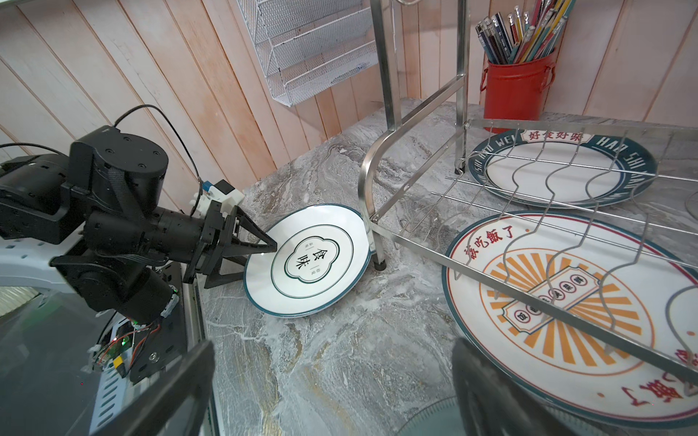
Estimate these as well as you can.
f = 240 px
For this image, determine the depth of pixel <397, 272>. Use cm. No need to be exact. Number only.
32

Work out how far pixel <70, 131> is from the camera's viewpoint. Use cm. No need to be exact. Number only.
48

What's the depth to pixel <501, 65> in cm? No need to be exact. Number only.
41

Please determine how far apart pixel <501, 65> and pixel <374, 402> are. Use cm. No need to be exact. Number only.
50

